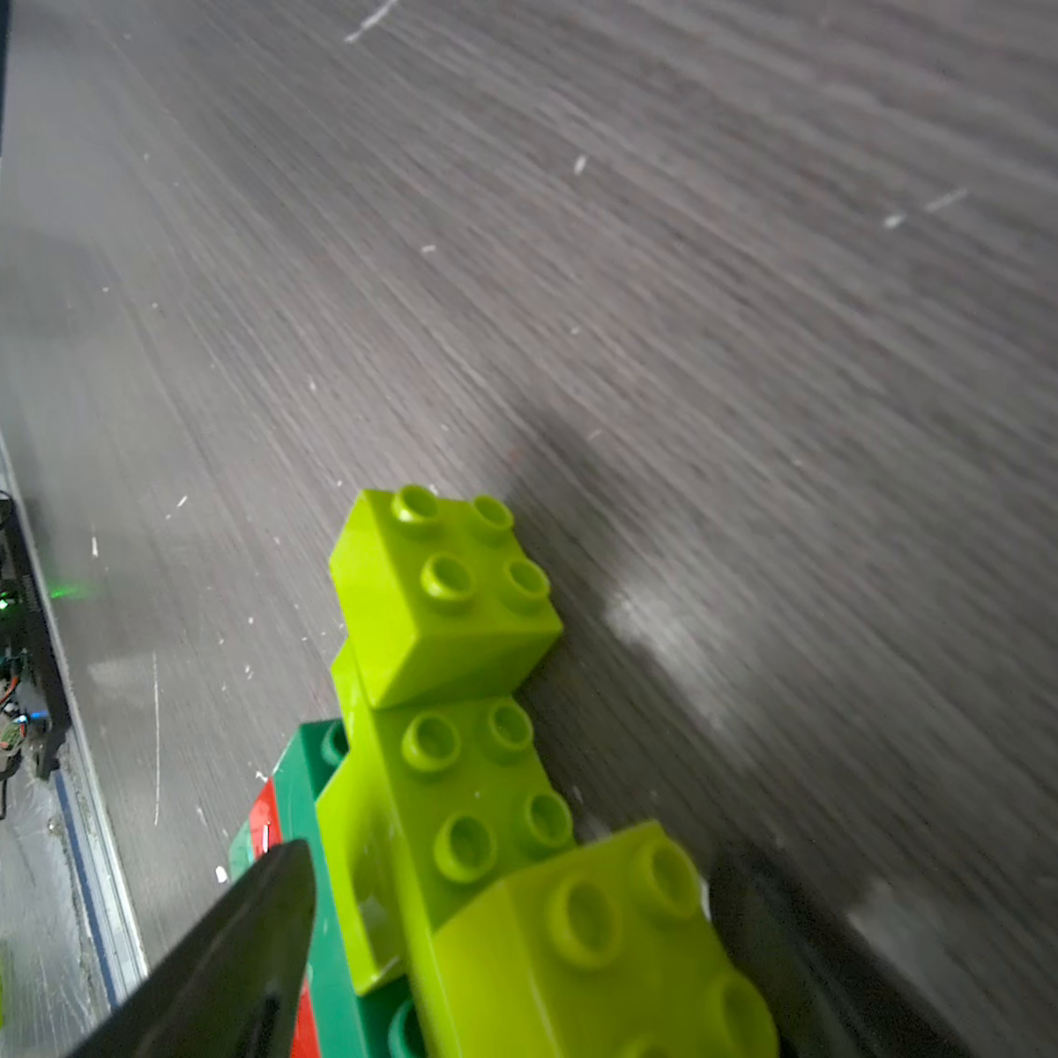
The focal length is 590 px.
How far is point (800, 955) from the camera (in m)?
0.072
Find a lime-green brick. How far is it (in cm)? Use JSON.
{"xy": [581, 960], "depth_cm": 6.6}
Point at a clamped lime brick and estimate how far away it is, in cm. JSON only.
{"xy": [451, 619], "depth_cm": 9.5}
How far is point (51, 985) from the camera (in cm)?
44.7
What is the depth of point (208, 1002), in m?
0.067
